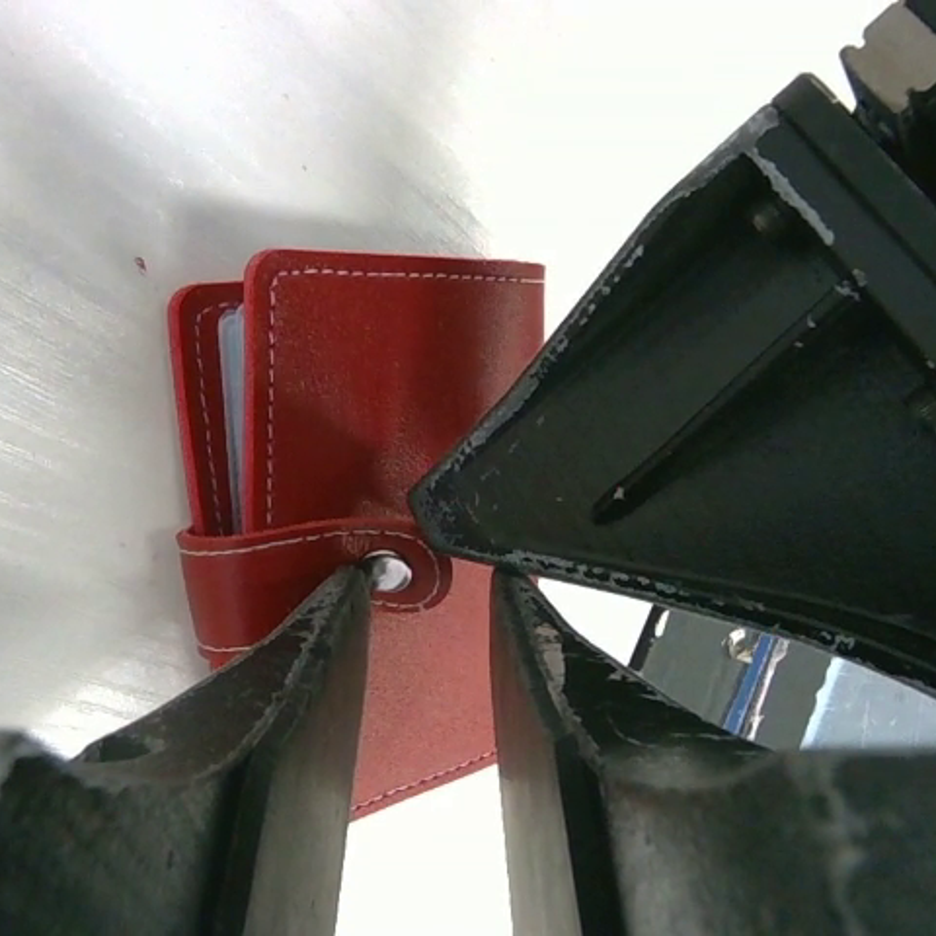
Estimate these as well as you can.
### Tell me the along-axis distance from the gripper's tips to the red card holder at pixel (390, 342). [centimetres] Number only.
2.6

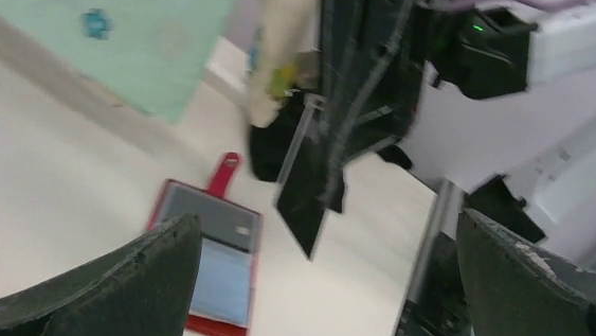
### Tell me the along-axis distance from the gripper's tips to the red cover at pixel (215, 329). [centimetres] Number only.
4.5

